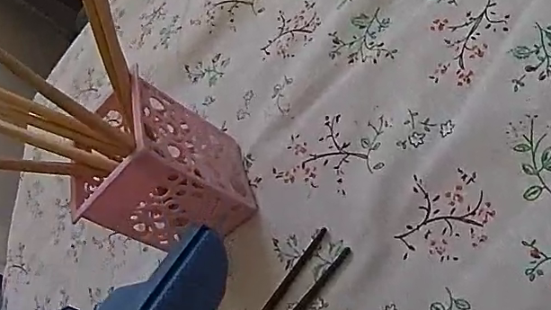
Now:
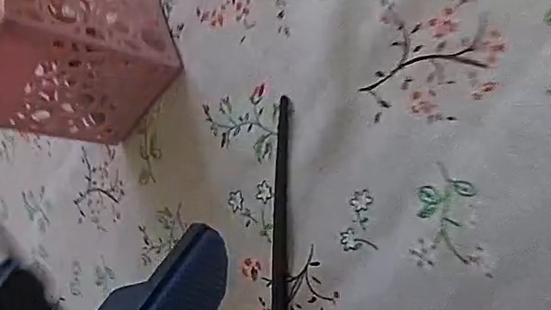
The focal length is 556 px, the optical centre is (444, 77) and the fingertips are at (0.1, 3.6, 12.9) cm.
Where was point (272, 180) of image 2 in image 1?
[324, 295]
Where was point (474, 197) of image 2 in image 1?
out of view
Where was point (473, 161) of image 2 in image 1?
[468, 286]
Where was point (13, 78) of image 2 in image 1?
[132, 196]
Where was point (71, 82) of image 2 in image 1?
[173, 206]
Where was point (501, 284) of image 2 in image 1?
out of view
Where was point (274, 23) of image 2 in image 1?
[334, 186]
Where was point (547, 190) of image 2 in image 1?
[517, 306]
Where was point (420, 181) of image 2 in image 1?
[432, 299]
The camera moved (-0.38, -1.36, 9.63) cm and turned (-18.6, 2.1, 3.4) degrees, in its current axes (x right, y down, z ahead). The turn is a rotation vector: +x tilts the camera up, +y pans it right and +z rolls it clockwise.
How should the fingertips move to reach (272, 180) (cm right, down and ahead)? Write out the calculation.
Match in image 1: (324, 295)
Lens distortion: too large to triangulate
Depth by eye ≈ 21.8 cm
Right of the camera ≈ -7.1 cm
Down from the camera ≈ 4.2 cm
Offset = (right, down, depth) − fingertips = (-7.1, 4.2, 21.8) − (0.1, 3.6, 12.9) = (-7.2, 0.6, 8.9) cm
Between the fingers? no
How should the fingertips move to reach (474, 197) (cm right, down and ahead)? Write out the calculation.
Match in image 1: out of view, so can't triangulate
Depth by eye ≈ 18.3 cm
Right of the camera = (x − centre x) × depth ÷ focal length = (474 − 444) × 18.3 ÷ 556 = 1.0 cm
Down from the camera = (y − centre y) × depth ÷ focal length = (197 − 77) × 18.3 ÷ 556 = 3.9 cm
Offset = (right, down, depth) − fingertips = (1.0, 3.9, 18.3) − (0.1, 3.6, 12.9) = (0.9, 0.3, 5.4) cm
Between the fingers? no
